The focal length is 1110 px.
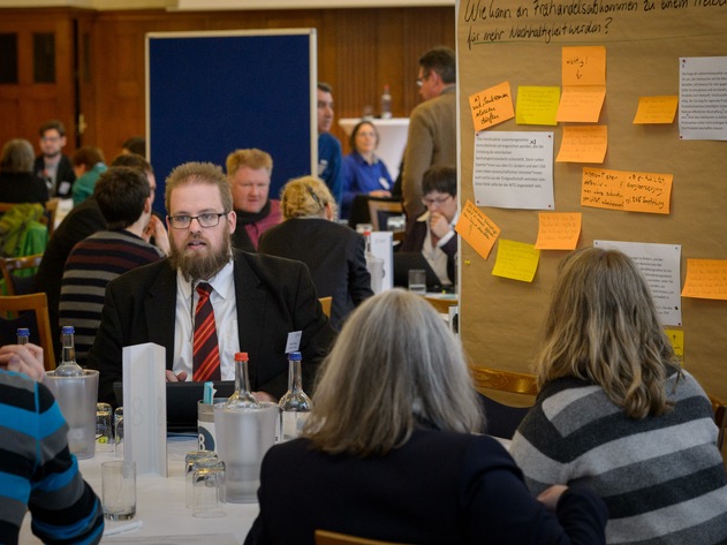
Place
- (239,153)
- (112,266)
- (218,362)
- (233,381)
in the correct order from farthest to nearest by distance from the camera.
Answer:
1. (239,153)
2. (112,266)
3. (218,362)
4. (233,381)

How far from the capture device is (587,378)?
2.29 m

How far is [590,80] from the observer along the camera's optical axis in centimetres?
350

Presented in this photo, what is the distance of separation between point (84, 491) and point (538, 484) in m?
0.89

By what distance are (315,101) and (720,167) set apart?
4748 millimetres

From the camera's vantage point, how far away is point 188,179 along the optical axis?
3.44 m

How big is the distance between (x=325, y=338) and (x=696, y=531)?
1465 mm

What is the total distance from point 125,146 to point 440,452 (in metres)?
8.48

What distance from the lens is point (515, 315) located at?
12.4 feet

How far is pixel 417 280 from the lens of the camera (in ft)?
17.9

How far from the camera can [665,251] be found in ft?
11.2

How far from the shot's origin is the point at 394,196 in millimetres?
8976

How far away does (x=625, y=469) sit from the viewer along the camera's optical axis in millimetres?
2226

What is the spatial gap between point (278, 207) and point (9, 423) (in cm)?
476

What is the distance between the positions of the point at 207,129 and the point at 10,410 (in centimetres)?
615

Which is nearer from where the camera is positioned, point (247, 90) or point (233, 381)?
point (233, 381)

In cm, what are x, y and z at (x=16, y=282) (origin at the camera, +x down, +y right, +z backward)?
(5, -168, -537)

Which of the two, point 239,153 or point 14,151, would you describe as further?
point 14,151

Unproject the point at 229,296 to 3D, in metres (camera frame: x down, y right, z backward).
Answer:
(0.07, -0.41, -3.37)

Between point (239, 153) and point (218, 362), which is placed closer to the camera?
point (218, 362)

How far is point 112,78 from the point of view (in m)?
13.9

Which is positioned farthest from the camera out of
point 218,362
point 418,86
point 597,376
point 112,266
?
point 418,86

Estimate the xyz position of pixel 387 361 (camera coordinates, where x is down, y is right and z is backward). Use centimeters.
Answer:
(14, 4, -179)
